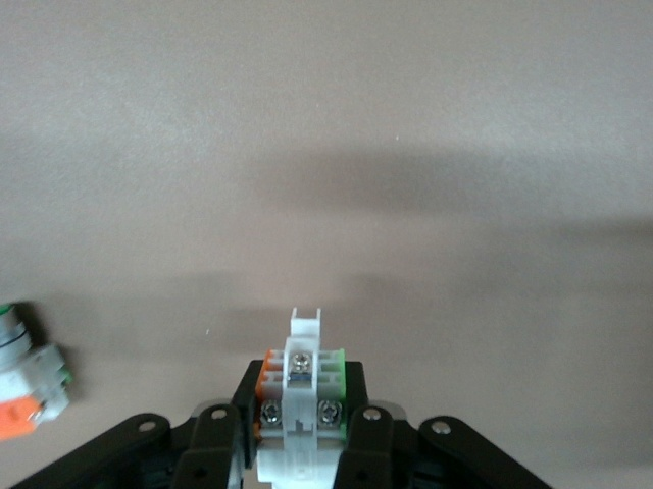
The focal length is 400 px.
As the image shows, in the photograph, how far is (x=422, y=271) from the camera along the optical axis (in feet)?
0.74

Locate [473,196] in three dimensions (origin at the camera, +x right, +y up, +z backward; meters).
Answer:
(0.079, 0.029, -0.217)

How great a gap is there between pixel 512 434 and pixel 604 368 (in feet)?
0.24

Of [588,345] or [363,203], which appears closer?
[363,203]

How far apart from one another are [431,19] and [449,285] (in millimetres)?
141

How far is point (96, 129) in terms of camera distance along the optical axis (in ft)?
0.64

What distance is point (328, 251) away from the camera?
218 millimetres

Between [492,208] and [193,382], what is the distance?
7.80 inches

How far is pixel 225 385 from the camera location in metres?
0.23

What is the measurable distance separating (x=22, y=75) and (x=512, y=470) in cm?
24.9

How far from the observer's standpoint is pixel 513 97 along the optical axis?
0.21m

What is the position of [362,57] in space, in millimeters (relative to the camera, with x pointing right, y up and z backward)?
(16, 95, -196)

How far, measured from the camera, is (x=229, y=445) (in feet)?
0.32

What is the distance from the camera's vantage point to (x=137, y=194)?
0.20 metres

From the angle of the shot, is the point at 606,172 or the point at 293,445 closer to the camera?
the point at 293,445

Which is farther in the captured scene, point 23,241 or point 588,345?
point 588,345

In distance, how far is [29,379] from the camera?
0.641 feet
